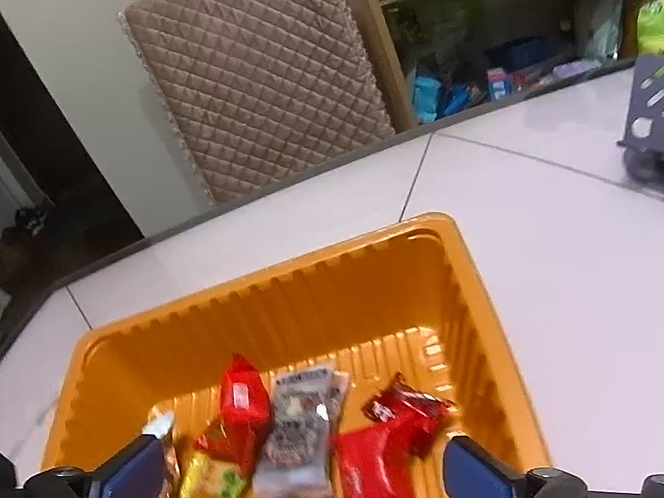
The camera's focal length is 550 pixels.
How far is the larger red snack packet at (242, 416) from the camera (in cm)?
31.7
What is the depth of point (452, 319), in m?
0.30
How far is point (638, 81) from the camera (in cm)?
33.4
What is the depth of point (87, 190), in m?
2.92
